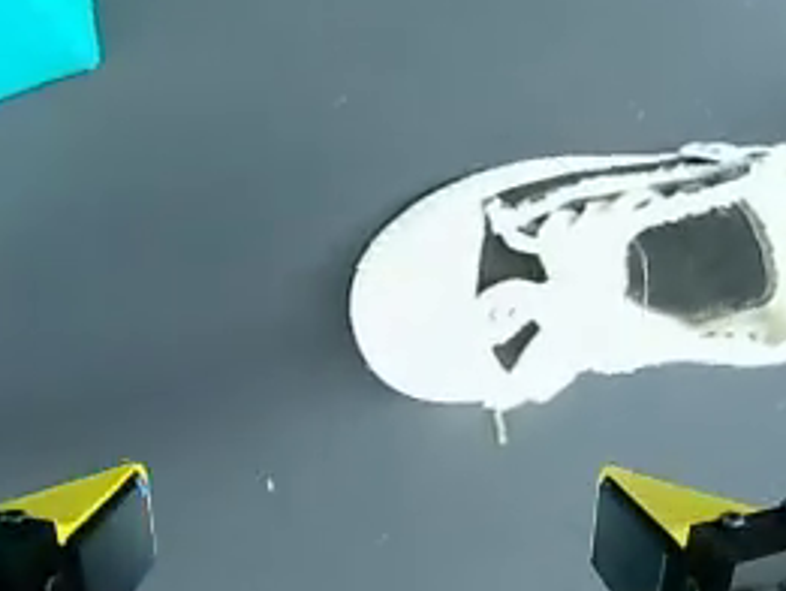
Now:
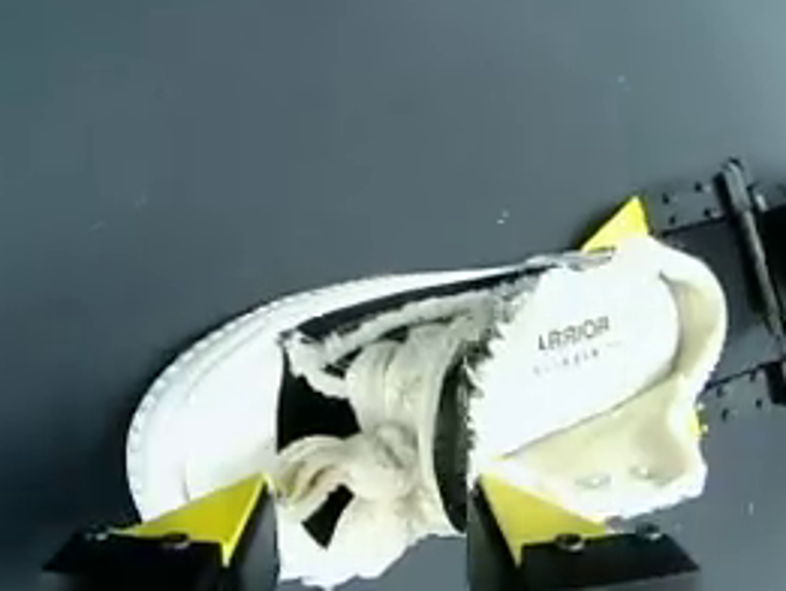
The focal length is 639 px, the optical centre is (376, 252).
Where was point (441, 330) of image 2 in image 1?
[609, 204]
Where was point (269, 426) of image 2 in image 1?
[471, 275]
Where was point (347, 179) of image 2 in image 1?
[529, 75]
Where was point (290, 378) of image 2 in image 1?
[490, 236]
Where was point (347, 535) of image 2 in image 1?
[530, 361]
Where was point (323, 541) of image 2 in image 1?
[508, 366]
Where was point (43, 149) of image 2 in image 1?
[266, 56]
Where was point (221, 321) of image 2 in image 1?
[428, 190]
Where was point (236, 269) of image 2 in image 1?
[437, 152]
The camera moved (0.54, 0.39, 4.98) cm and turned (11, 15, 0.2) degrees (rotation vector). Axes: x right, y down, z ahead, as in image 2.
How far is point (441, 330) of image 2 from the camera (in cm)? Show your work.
In image 1: (609, 204)
Lens distortion: too large to triangulate
Depth by eye ≈ 19.1 cm
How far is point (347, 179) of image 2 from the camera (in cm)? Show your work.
In image 1: (529, 75)
Lens distortion: too large to triangulate
Depth by eye ≈ 26.9 cm
